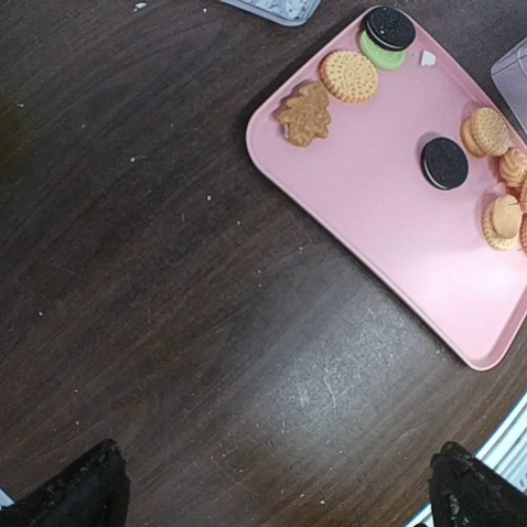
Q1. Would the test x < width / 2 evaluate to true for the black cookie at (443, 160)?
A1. no

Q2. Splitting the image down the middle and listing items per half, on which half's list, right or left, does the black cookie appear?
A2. right

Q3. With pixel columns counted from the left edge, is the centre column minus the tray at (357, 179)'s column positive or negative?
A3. negative

